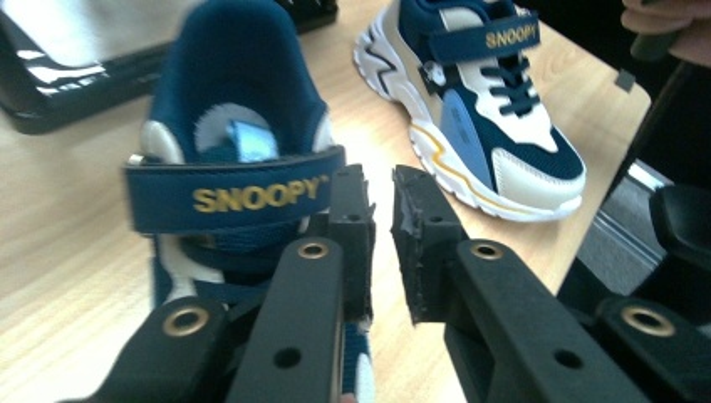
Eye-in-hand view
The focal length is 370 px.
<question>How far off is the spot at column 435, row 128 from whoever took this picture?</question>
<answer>about 260 mm</answer>
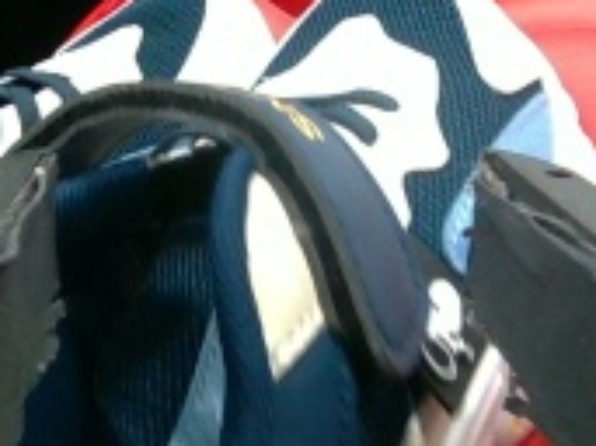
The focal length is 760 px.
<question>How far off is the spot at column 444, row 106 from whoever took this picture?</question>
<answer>about 171 mm</answer>
